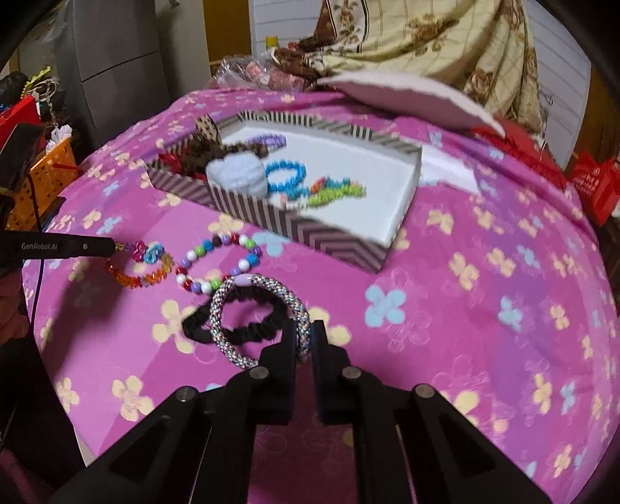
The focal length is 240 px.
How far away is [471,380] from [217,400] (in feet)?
0.563

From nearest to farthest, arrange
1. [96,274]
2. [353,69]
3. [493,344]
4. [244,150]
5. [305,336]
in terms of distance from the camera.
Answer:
[305,336] < [493,344] < [96,274] < [244,150] < [353,69]

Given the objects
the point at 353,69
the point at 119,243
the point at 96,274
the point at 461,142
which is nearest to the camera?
the point at 96,274

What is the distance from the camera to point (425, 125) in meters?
0.384

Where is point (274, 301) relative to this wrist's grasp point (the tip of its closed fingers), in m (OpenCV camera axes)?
(-0.019, -0.010, 0.040)

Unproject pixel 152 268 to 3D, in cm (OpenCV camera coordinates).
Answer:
(-14.4, 0.3, 20.1)

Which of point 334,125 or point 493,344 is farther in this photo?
point 334,125

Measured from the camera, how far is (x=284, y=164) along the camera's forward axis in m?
0.289

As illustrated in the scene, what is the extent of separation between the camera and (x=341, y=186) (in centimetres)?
25.4

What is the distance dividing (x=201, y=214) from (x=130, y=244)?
9.4 cm

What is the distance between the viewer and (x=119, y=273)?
0.641 feet

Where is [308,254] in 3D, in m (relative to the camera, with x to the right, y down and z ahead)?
(0.008, -0.009, 0.206)

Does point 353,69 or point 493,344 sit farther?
point 353,69

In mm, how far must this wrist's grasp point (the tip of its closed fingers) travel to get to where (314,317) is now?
42

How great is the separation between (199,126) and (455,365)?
1.400ft

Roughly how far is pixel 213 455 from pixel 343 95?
767mm

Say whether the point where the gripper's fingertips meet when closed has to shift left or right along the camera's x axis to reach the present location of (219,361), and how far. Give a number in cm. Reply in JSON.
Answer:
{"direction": "left", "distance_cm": 5.6}

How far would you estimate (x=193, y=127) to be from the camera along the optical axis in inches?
15.67

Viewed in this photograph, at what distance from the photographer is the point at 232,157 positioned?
239 millimetres

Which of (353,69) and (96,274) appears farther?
(353,69)

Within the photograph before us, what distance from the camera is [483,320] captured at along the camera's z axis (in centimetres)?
15.7

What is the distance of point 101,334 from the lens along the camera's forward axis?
15.5 cm

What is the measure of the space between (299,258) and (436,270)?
12.6cm

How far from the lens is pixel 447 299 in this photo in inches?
6.80

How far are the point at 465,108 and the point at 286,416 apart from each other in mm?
574

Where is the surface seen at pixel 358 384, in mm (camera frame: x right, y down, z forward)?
(20, 40, 70)

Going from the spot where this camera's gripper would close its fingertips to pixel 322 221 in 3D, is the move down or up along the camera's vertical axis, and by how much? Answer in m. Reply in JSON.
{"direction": "up", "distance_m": 0.069}
